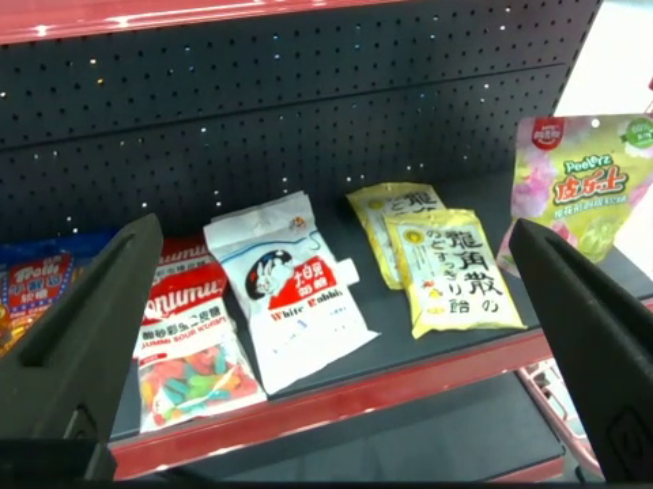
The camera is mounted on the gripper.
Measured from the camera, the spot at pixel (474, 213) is 63.4 centimetres away.
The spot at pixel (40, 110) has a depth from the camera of 46.4 centimetres.
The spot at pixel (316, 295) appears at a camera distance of 50.9 centimetres.
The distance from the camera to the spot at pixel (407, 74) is 57.7 centimetres.
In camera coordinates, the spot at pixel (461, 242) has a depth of 59.3 centimetres.
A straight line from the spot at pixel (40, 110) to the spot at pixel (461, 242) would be 52.2 centimetres long.
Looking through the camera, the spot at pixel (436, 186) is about 70.5 centimetres away.
